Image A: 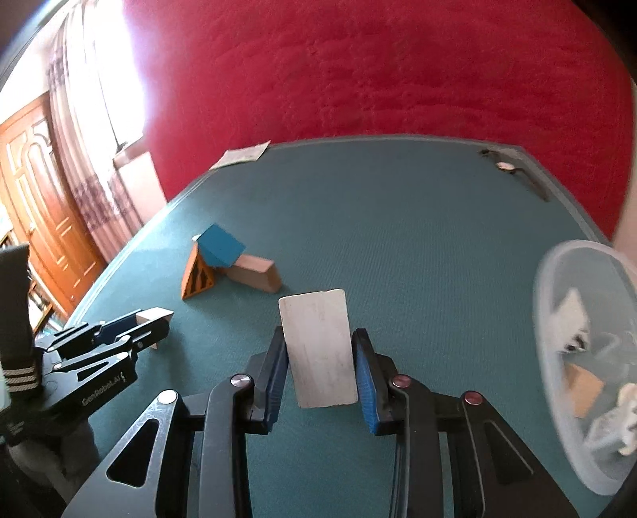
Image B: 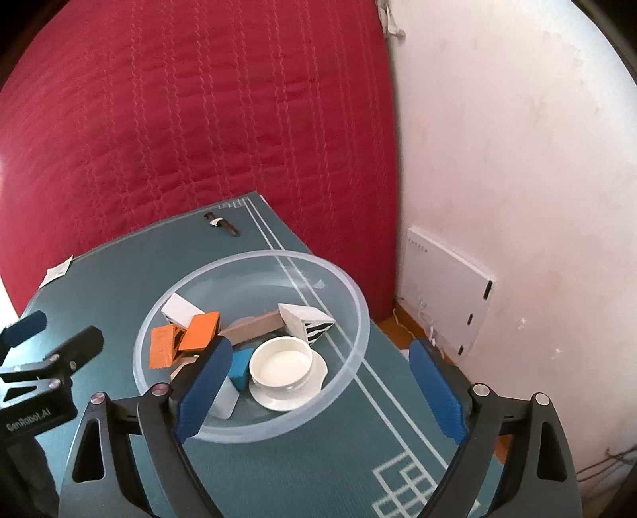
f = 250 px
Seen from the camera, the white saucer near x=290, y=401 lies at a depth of 16.1 cm.
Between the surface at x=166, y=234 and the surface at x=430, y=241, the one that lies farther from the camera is the surface at x=430, y=241.
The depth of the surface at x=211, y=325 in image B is 20.6 cm.
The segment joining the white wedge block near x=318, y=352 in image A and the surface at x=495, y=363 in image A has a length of 11.7 cm.
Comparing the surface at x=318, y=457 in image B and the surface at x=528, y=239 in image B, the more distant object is the surface at x=528, y=239 in image B.
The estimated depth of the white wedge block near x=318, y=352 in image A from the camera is 10.8 cm.
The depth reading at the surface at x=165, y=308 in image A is 21.5 cm.
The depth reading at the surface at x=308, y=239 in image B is 77.8 cm.
